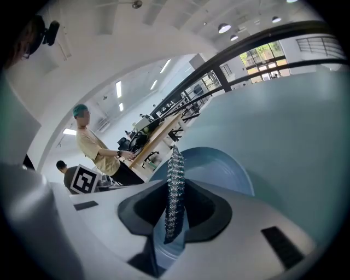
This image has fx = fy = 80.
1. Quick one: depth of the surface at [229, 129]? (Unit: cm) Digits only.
22.6
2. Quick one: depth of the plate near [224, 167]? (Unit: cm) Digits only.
14.5
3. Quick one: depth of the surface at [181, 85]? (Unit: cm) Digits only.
77.8
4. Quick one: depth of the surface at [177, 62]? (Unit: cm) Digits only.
419.1
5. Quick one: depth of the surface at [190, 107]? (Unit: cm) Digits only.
268.9
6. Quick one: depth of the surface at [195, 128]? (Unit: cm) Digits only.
38.6
